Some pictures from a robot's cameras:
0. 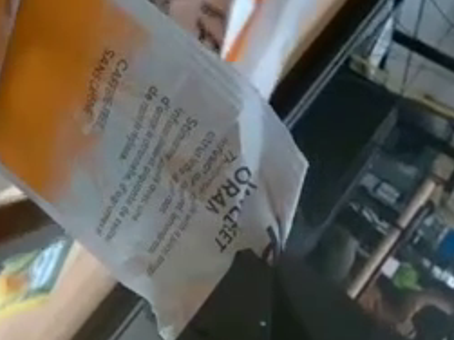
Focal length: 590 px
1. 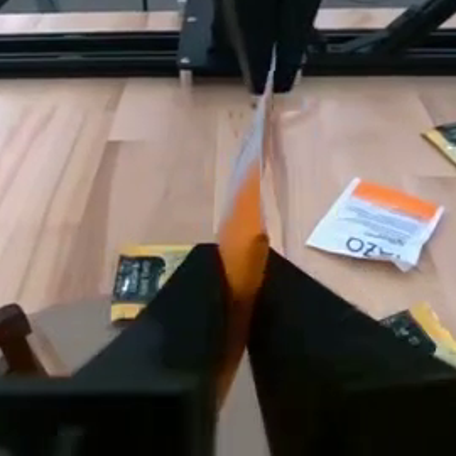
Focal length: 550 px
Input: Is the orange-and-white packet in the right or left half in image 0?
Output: Left
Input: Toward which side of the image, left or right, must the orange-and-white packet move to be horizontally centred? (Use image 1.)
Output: Left
